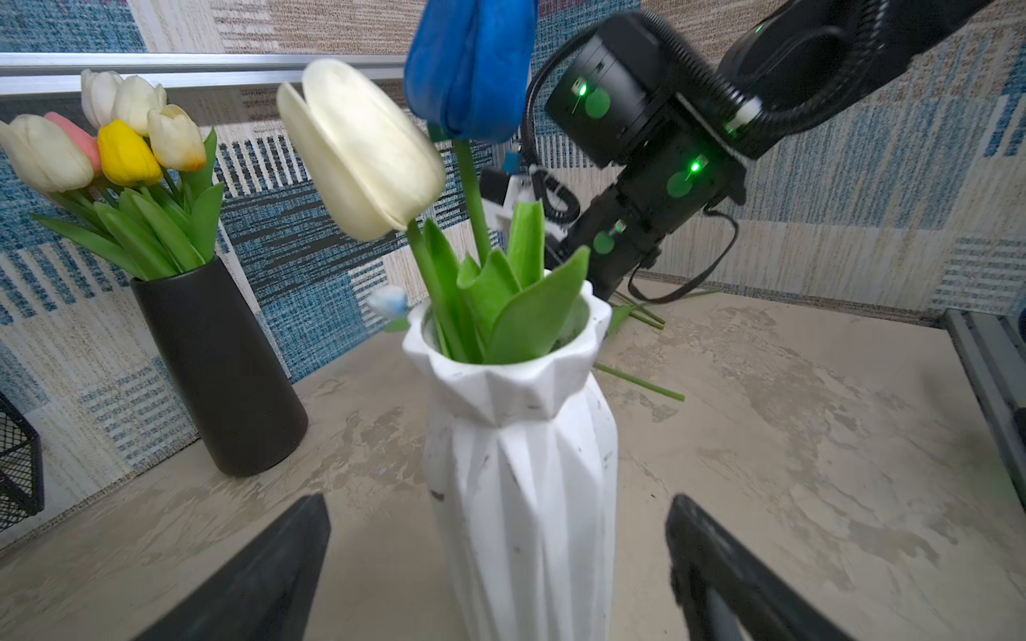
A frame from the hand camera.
If pixel size alone were used to judge real size, would that method underestimate or overestimate the pink tulip near (72, 130) relative to the white tulip near (372, 161)?

Underestimate

Should a centred tool travel towards or away from the right side of the frame to grab the pink tulip near (72, 130)?

Away from

As a diptych made by cutting this image in two, which panel shows the black vase near (247, 412), right or left?

Left

If the black vase near (247, 412) were dragged vertically to the bottom of the photo, would the bottom-right quarter contain it?

No

Which fits the blank to make this false, farther from or closer to: 'the white tulip near (372, 161) is ___ the camera than the pink tulip near (72, 130)'?

Farther from

If someone who confuses left with right were asked to point at the object on the right here, which would they point at, the white tulip near (372, 161) or the pink tulip near (72, 130)?

The pink tulip

